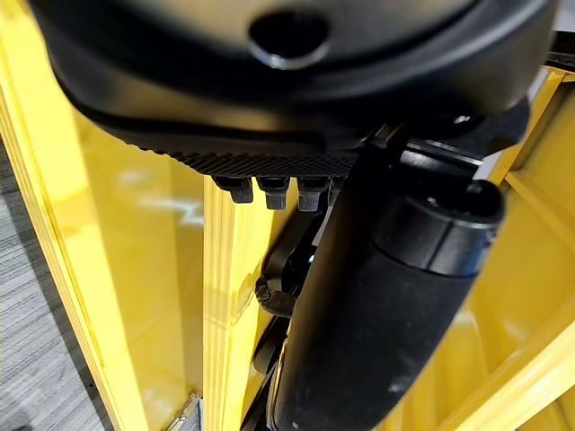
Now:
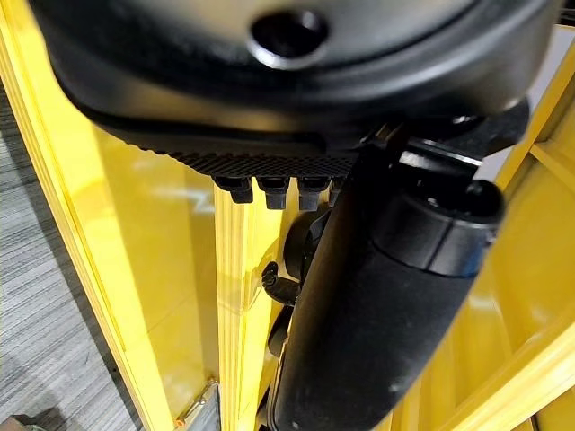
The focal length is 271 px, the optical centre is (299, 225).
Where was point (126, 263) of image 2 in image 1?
[107, 275]
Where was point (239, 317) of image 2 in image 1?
[225, 331]
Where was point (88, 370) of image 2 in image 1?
[63, 386]
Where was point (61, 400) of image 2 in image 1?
[34, 418]
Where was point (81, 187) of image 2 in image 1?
[63, 196]
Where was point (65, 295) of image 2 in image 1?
[41, 308]
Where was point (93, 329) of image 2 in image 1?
[70, 344]
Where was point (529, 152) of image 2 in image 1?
[504, 178]
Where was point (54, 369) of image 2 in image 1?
[27, 385]
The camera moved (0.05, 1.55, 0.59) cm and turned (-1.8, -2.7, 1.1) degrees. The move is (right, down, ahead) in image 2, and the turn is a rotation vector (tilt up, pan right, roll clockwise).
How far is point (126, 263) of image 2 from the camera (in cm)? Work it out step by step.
In image 1: (107, 275)
Lens distortion: small
Without the rotation = (107, 275) rotated by (1.8, 2.7, -1.1) degrees = (127, 268)
Parallax in y = 268 - 263 = 5 px, too small to triangulate
Depth: about 70.6 cm
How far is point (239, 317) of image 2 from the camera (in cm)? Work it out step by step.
In image 1: (225, 331)
Lens distortion: small
Without the rotation = (225, 331) rotated by (1.8, 2.7, -1.1) degrees = (241, 321)
Parallax in y = 321 - 317 = 4 px, too small to triangulate
Depth: about 45.0 cm
